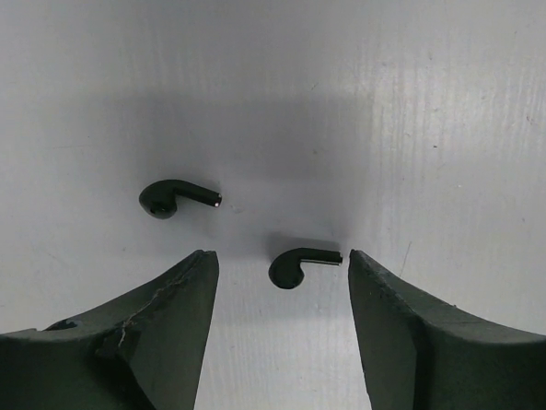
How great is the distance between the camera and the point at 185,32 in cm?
13.1

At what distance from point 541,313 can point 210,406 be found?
0.580 ft

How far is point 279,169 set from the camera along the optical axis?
0.483 ft

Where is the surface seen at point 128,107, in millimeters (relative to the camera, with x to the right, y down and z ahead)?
(-56, -38, 141)

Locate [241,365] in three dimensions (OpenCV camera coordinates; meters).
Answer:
(-0.016, 0.083, 0.185)

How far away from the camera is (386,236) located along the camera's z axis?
15.5 centimetres

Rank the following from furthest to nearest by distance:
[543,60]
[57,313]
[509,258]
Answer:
1. [57,313]
2. [509,258]
3. [543,60]

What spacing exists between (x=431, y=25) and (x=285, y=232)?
0.095 m

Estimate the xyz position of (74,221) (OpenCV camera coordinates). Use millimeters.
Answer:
(-88, 7, 160)

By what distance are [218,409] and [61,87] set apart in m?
0.177

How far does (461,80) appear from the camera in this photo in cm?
13.2

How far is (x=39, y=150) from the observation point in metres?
0.149

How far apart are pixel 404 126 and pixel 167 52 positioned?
0.093 meters

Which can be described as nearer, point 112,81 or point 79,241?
point 112,81

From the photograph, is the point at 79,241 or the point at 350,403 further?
the point at 350,403

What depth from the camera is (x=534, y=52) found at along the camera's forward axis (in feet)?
0.417

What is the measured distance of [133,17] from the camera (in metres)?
0.130

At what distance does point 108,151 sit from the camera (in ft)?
0.485

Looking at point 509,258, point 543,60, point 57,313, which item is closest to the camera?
point 543,60

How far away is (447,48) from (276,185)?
81 millimetres

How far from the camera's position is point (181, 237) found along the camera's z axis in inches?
6.31

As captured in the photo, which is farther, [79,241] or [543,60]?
[79,241]

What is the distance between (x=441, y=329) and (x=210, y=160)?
0.107 meters
